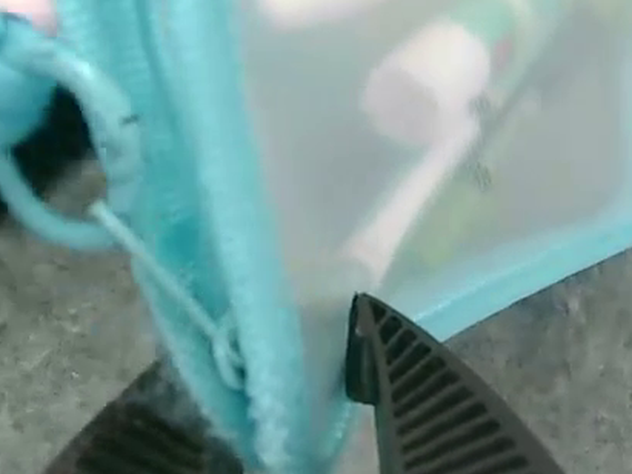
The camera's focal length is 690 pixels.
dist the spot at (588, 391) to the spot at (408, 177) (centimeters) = 10.5
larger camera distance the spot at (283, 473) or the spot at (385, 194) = spot at (385, 194)
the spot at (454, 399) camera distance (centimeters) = 9.9
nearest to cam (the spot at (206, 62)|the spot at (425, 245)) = spot at (206, 62)
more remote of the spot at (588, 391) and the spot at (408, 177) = spot at (588, 391)
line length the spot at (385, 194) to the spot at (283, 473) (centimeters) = 9.4
